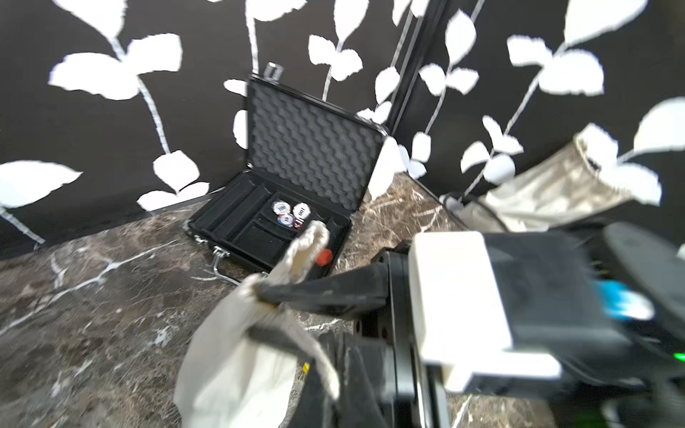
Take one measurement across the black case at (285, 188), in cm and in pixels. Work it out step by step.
Physical size ~ 31.8 cm
Endpoints: (251, 268), (323, 102)
Size in pixels = sqrt((323 - 251)**2 + (268 - 102)**2) = 181 px
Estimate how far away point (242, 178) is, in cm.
59.2
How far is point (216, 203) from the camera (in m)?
0.524
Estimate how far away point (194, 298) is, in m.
0.415
